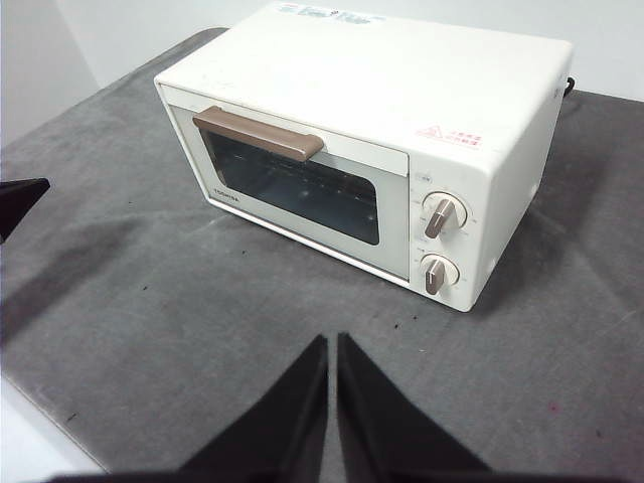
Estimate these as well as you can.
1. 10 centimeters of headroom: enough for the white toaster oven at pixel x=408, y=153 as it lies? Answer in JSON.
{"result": false}
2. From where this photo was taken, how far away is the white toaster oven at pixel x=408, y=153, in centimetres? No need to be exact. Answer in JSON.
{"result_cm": 34}
